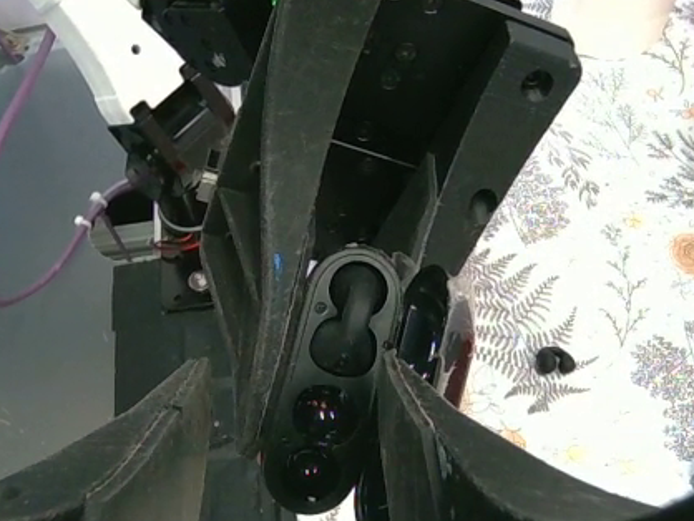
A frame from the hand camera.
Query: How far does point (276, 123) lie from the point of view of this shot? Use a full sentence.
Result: In camera coordinates, point (276, 123) has a depth of 0.160 m.
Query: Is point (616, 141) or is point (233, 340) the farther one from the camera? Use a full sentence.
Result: In terms of distance to the camera, between point (616, 141) and point (233, 340) the larger belongs to point (616, 141).
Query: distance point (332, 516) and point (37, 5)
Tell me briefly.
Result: Straight-line distance, point (332, 516) to point (37, 5): 0.388 m.
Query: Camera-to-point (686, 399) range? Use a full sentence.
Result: The camera sees point (686, 399) at a depth of 0.471 m.
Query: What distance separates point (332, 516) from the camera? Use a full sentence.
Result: Point (332, 516) sits 0.436 m from the camera.
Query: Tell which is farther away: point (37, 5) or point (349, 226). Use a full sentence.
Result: Seen from the camera, of point (37, 5) and point (349, 226) the further one is point (37, 5).
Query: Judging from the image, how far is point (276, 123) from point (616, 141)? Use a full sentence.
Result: The vector from point (276, 123) to point (616, 141) has a length of 0.517 m.
